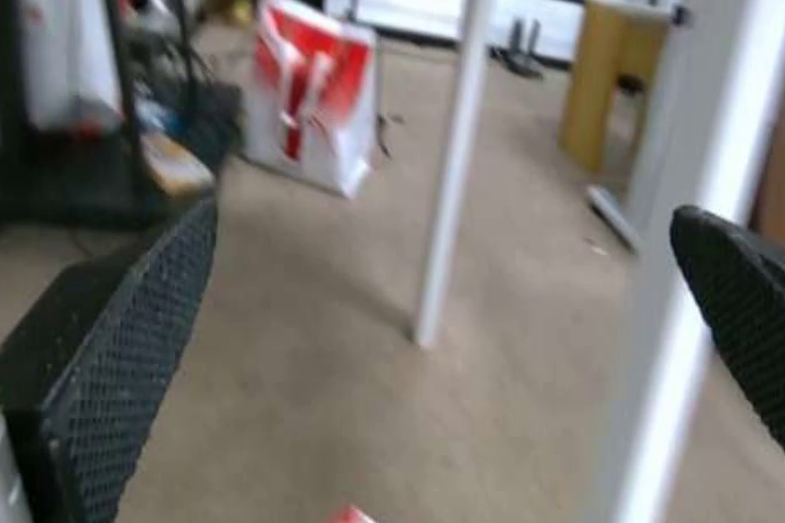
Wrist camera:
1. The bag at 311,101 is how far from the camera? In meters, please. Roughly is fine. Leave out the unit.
1.3
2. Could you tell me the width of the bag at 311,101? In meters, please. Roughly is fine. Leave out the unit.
0.3
